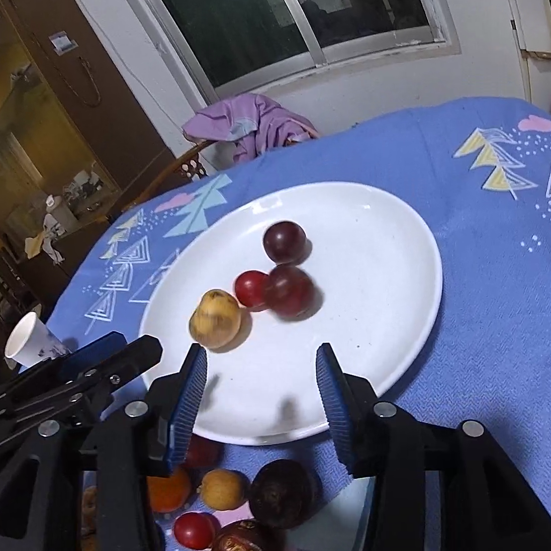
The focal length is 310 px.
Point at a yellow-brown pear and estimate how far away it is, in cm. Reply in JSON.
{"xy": [215, 318], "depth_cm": 22.1}
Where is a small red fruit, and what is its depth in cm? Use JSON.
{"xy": [251, 287], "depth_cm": 24.7}
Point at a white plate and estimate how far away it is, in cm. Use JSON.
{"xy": [400, 253], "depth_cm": 22.5}
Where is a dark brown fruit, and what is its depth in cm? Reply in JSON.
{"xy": [283, 492], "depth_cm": 13.5}
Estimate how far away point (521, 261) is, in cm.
17.7
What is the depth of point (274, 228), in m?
0.269
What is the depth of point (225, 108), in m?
0.954
